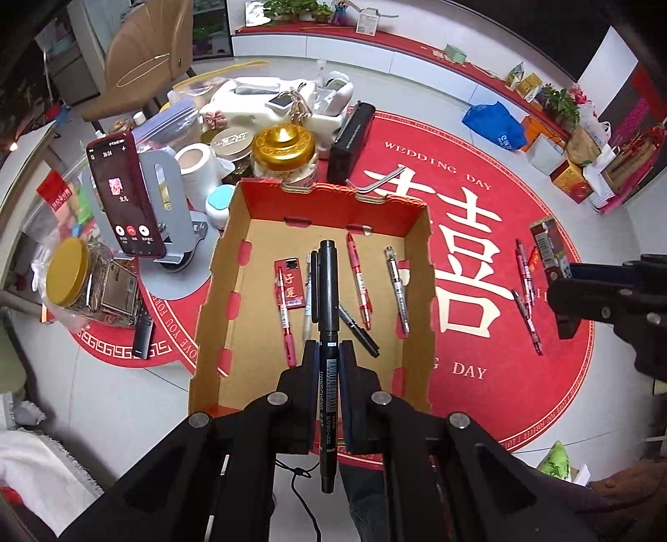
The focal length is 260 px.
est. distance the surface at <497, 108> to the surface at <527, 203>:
111.4cm
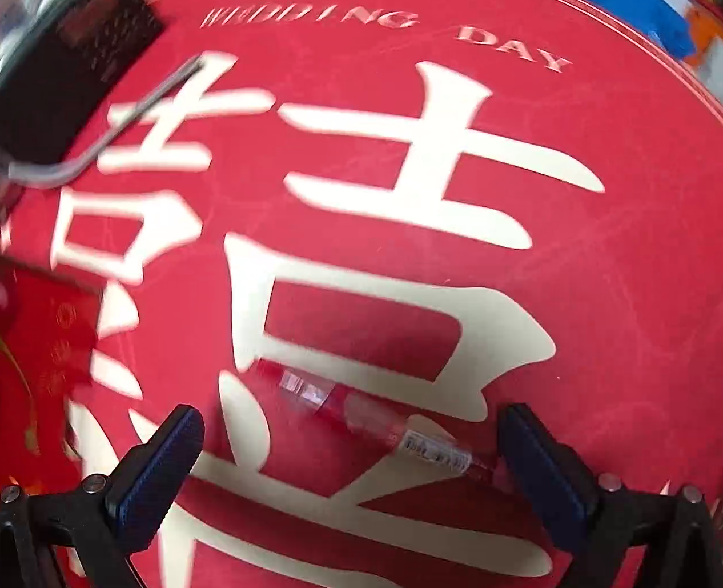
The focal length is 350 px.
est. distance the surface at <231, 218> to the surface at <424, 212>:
8.5cm
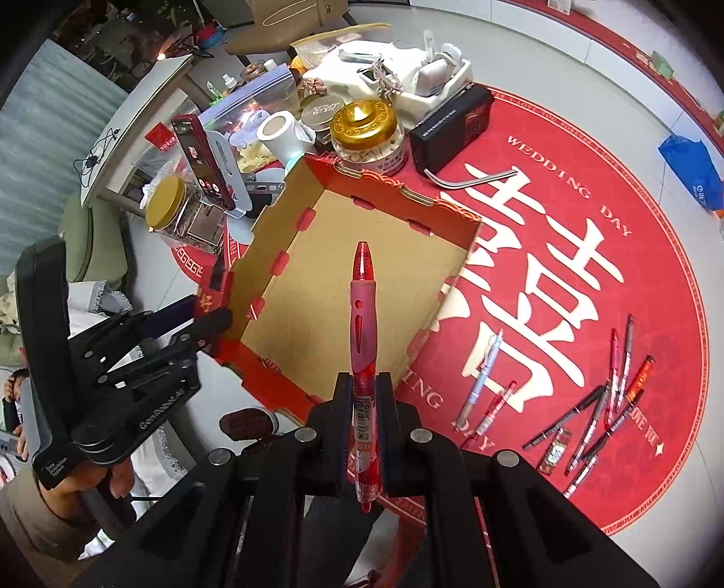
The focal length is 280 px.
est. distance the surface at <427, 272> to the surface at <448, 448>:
29.6cm
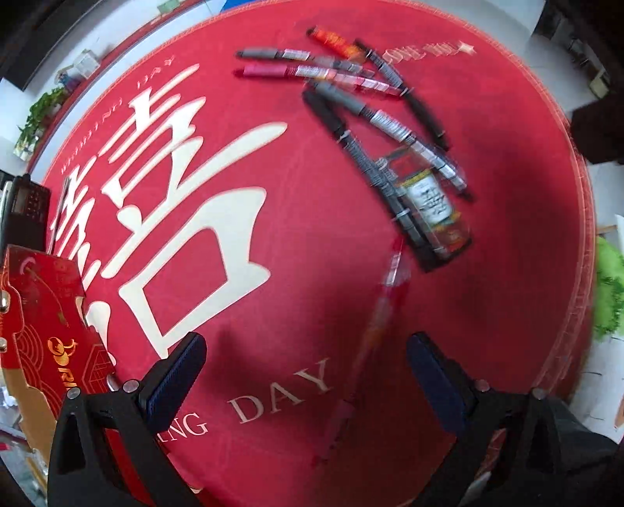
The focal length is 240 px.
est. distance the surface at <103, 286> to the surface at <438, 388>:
24.7cm
